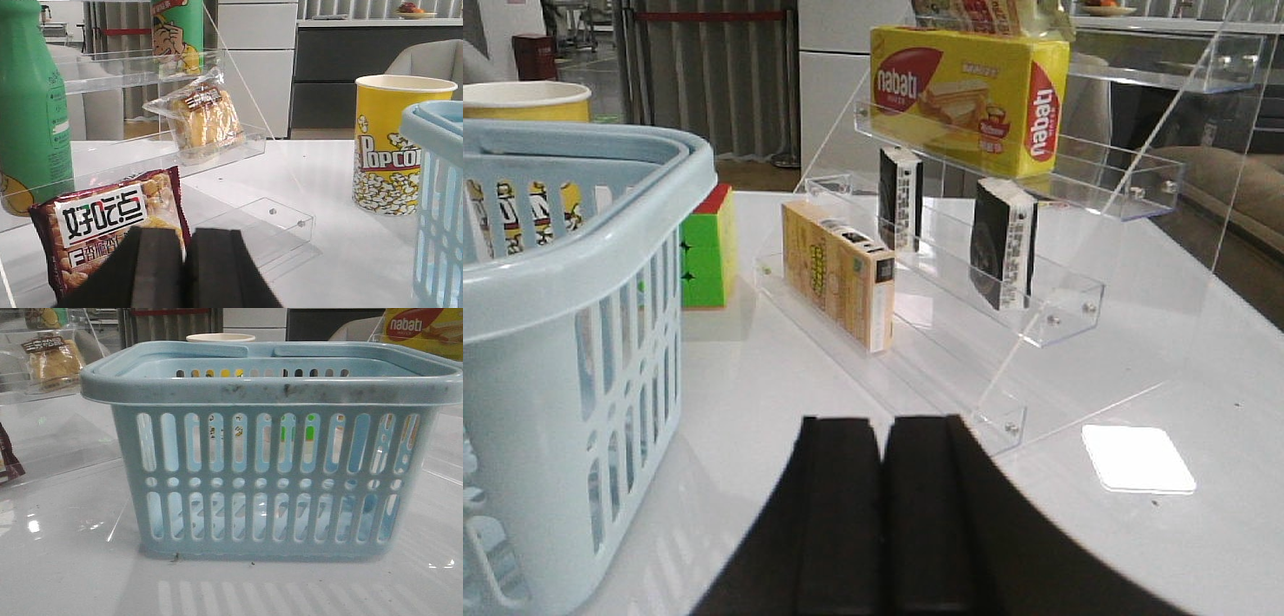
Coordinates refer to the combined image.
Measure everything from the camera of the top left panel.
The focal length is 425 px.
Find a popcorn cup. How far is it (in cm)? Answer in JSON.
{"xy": [392, 142], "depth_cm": 54.9}
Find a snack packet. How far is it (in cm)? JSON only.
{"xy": [110, 229], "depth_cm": 36.3}
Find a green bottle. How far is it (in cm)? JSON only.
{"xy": [27, 103], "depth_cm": 34.4}
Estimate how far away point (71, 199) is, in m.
0.348
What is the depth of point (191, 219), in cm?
58.6
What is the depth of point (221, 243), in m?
0.105
